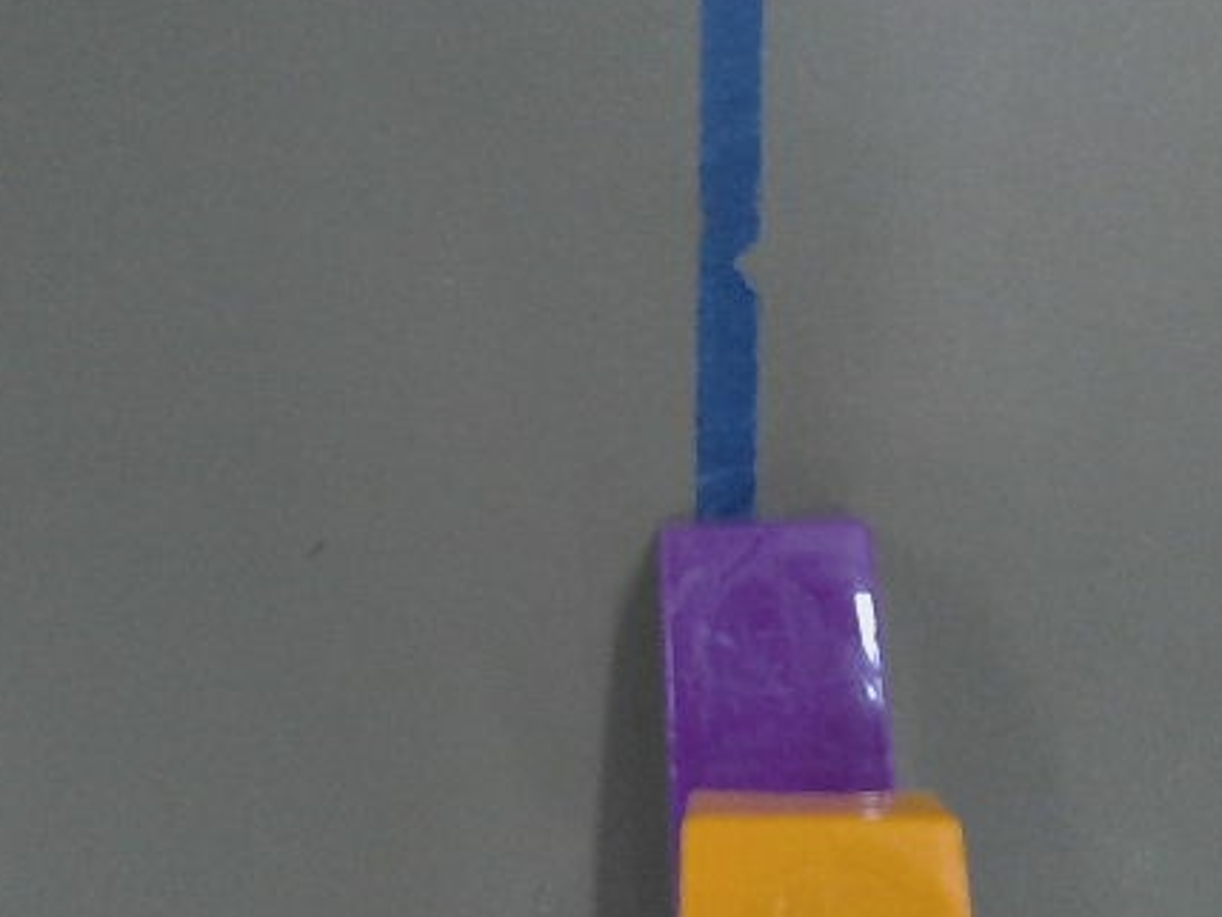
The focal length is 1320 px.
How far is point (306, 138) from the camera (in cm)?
21.0
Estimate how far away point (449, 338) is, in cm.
21.1
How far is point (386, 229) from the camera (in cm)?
21.0
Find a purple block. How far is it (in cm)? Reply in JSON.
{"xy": [778, 695], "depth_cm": 19.7}
